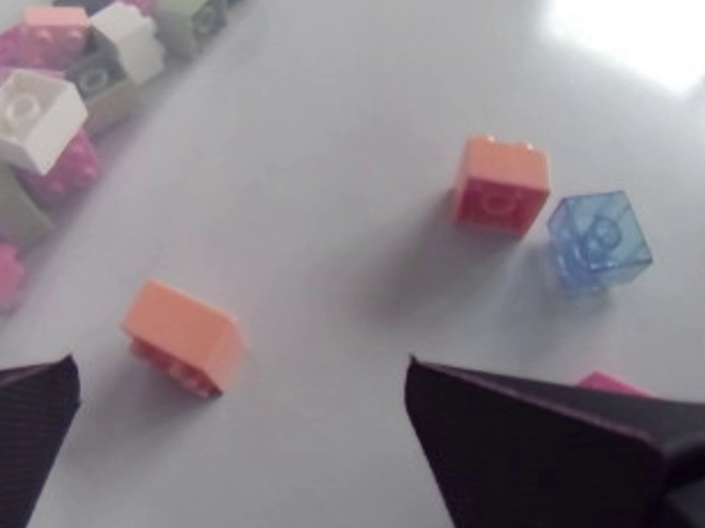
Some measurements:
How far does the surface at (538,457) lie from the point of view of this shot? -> Approximately 2.6 inches.
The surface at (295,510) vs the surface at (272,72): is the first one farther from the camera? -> No.
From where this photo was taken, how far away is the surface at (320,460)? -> About 6.4 inches.
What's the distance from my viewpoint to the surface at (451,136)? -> It's 8.8 inches away.
